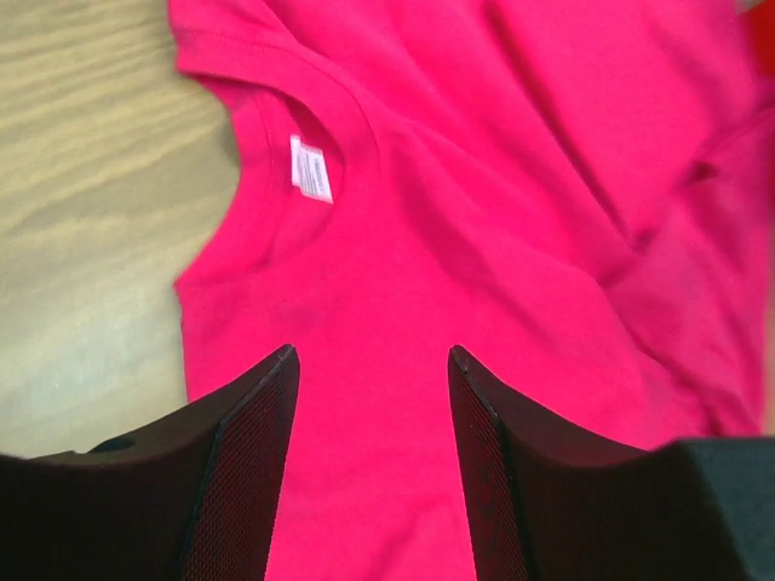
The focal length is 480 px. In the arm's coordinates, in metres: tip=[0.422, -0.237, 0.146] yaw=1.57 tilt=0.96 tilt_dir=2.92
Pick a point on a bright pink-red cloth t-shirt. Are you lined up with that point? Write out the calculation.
Bright pink-red cloth t-shirt: at (545, 170)
Going straight down, the gripper lands at: (311, 339)
Gap right in the picture ≈ 0.157 m
Gap up in the picture ≈ 0.113 m
Picture right, in the arm's axes = (cos(yaw), sin(yaw)) = (cos(1.57), sin(1.57)) = (0.001, 1.000)
Picture up, in the arm's axes = (-sin(yaw), cos(yaw)) = (-1.000, 0.001)
Move = gap right · picture right + gap up · picture up = 0.157 · (0.001, 1.000) + 0.113 · (-1.000, 0.001) = (-0.113, 0.157) m
Target = tip + move = (0.422, -0.237) + (-0.113, 0.157) = (0.309, -0.080) m
Distance to move = √((-0.113)² + 0.157²) = 0.193 m
Lined up (within 0.02 m)? 0.193 ≥ 0.02, so no
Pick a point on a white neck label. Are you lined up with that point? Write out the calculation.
White neck label: at (308, 162)
Going straight down, the gripper lands at: (311, 339)
Gap right in the picture ≈ -0.005 m
Gap up in the picture ≈ 0.099 m
Picture right, in the arm's axes = (cos(yaw), sin(yaw)) = (cos(1.57), sin(1.57)) = (0.001, 1.000)
Picture up, in the arm's axes = (-sin(yaw), cos(yaw)) = (-1.000, 0.001)
Move = gap right · picture right + gap up · picture up = -0.005 · (0.001, 1.000) + 0.099 · (-1.000, 0.001) = (-0.099, -0.005) m
Target = tip + move = (0.422, -0.237) + (-0.099, -0.005) = (0.323, -0.242) m
Distance to move = √((-0.099)² + (-0.005)²) = 0.099 m
Lined up (within 0.02 m)? 0.099 ≥ 0.02, so no
